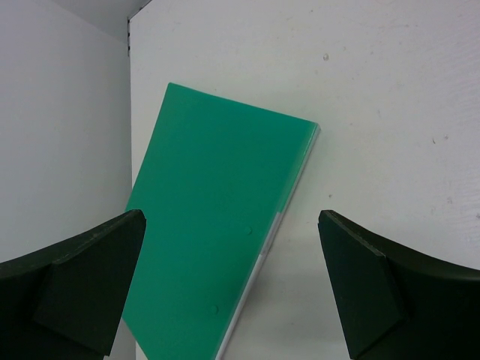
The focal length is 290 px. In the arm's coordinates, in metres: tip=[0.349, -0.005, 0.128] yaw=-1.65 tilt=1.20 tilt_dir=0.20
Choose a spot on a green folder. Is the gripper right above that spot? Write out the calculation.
Green folder: pixel (217, 225)
Going straight down, the gripper lands at: (323, 229)
Offset right in the image ≈ -0.104 m
Offset up in the image ≈ 0.009 m
Image right, in the arm's axes = (cos(yaw), sin(yaw)) = (cos(-1.65), sin(-1.65)) = (-0.079, -0.997)
Image up, in the arm's axes = (-sin(yaw), cos(yaw)) = (0.997, -0.079)
Move = offset right · image right + offset up · image up = -0.104 · (-0.079, -0.997) + 0.009 · (0.997, -0.079) = (0.017, 0.103) m
Goal = tip + move = (0.349, -0.005) + (0.017, 0.103) = (0.366, 0.098) m
Distance to move = √(0.017² + 0.103²) = 0.104 m
Lined up (within 0.02 m)? 0.104 ≥ 0.02, so no
